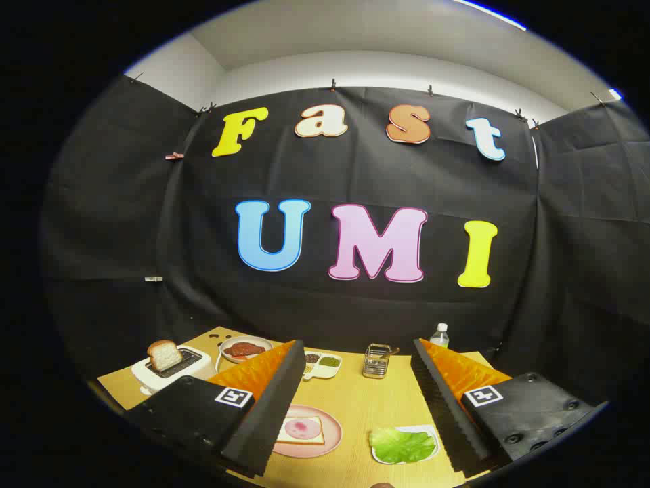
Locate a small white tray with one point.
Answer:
(428, 431)

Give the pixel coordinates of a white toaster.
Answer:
(171, 369)

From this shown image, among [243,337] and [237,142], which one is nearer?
[243,337]

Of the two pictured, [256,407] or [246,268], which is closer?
[256,407]

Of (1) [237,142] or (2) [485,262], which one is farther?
(1) [237,142]

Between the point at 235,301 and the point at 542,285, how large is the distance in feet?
4.559

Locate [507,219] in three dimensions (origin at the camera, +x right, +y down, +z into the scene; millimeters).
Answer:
(775, -136, 716)

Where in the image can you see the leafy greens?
(402, 446)

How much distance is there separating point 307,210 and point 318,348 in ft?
2.131

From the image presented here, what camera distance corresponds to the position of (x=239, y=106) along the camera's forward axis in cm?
96.5

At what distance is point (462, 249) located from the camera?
75.4cm

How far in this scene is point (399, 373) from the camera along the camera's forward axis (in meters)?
0.580

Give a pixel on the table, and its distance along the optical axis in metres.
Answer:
(363, 407), 0.424 metres

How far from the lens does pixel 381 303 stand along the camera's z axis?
80.3 centimetres

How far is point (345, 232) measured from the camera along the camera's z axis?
32.71 inches

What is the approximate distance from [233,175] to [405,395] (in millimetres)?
1169

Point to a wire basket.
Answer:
[376,360]

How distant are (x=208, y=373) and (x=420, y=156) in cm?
108.0

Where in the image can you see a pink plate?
[330,444]

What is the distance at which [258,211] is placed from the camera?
89.9 cm

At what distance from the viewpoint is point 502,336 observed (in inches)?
27.84

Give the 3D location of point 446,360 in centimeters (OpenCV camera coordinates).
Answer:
(6.4, 7.4, 9.3)

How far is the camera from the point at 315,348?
840mm
